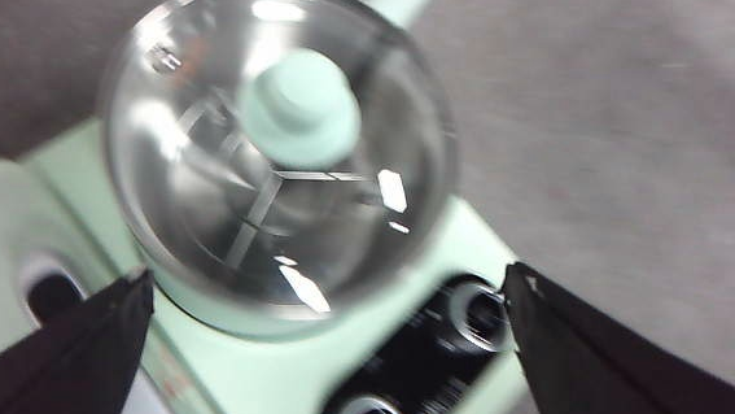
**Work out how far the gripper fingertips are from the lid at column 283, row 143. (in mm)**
113 millimetres.

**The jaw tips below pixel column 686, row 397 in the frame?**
No.

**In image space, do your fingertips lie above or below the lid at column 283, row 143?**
In the photo, the fingertips are below the lid at column 283, row 143.

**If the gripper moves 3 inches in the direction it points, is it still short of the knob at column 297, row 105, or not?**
Yes

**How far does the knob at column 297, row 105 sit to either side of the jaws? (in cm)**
Estimate: 1.3 centimetres to the left.

